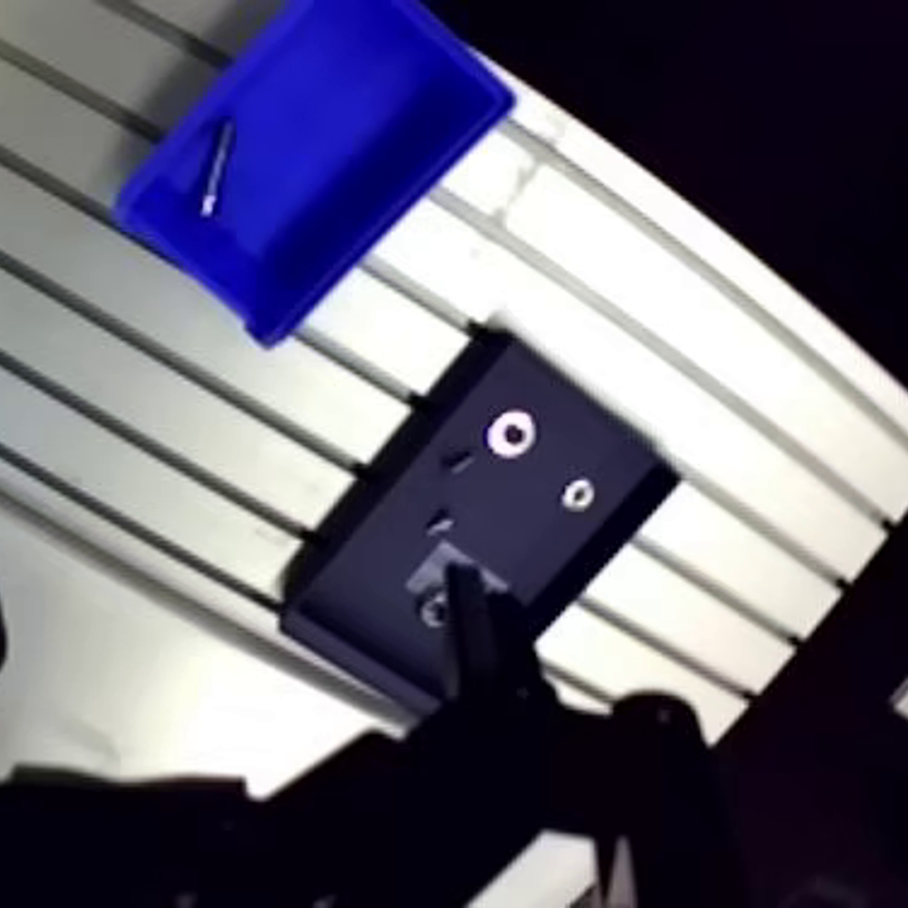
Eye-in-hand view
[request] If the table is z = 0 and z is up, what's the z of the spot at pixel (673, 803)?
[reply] Approx. 40.1cm.
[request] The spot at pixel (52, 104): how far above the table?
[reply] Approx. 0.0cm.
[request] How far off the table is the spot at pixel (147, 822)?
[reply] Approx. 40.4cm.
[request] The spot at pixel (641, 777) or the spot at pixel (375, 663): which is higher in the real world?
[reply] The spot at pixel (641, 777).
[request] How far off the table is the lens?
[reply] Approx. 48.2cm.
